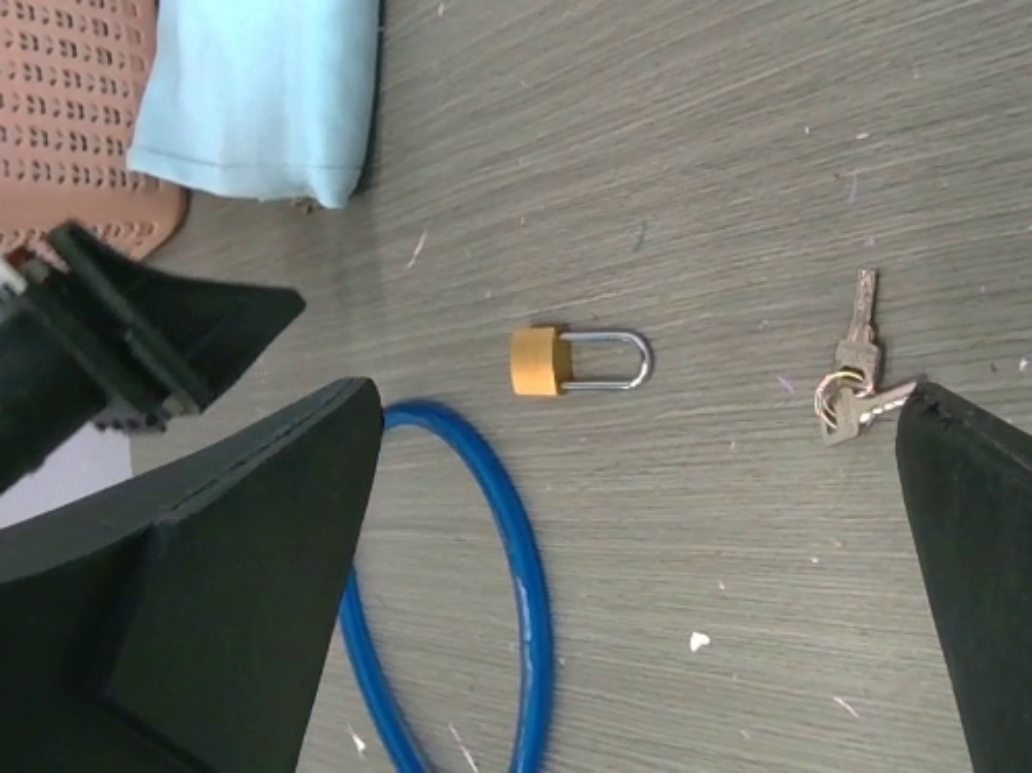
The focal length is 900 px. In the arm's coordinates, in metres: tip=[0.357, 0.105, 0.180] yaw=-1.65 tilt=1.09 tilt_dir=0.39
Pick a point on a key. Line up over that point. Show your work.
Key: at (857, 350)
Going straight down, the gripper lands at: (992, 360)
Gap right in the image ≈ -0.044 m
Gap up in the image ≈ 0.002 m
Image right, in the arm's axes = (cos(yaw), sin(yaw)) = (cos(-1.65), sin(-1.65)) = (-0.079, -0.997)
Image up, in the arm's axes = (-sin(yaw), cos(yaw)) = (0.997, -0.079)
Move = gap right × image right + gap up × image up = -0.044 × (-0.079, -0.997) + 0.002 × (0.997, -0.079) = (0.005, 0.044) m
Target = tip + move = (0.357, 0.105) + (0.005, 0.044) = (0.362, 0.149) m
Distance to move = √(0.005² + 0.044²) = 0.044 m
Lined up already (within 0.02 m)? 0.044 ≥ 0.02, so no
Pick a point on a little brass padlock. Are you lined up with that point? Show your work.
Little brass padlock: at (540, 360)
Going straight down, the gripper lands at: (992, 360)
Gap right in the image ≈ -0.189 m
Gap up in the image ≈ -0.005 m
Image right, in the arm's axes = (cos(yaw), sin(yaw)) = (cos(-1.65), sin(-1.65)) = (-0.079, -0.997)
Image up, in the arm's axes = (-sin(yaw), cos(yaw)) = (0.997, -0.079)
Move = gap right × image right + gap up × image up = -0.189 × (-0.079, -0.997) + (-0.005) × (0.997, -0.079) = (0.010, 0.189) m
Target = tip + move = (0.357, 0.105) + (0.010, 0.189) = (0.367, 0.294) m
Distance to move = √(0.010² + 0.189²) = 0.189 m
Lined up (within 0.02 m)? 0.189 ≥ 0.02, so no
